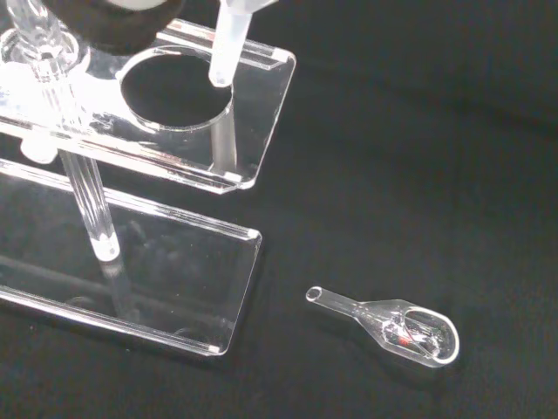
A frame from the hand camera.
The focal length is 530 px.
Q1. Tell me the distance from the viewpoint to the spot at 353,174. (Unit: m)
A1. 0.441 meters

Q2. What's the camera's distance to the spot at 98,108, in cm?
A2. 20.9 centimeters

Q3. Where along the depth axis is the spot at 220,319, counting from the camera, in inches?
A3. 14.2 inches

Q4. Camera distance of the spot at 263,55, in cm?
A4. 23.6 centimeters

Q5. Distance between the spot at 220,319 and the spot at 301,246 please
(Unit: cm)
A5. 8.2 centimeters

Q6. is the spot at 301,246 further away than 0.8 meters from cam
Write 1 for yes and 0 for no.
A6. 0

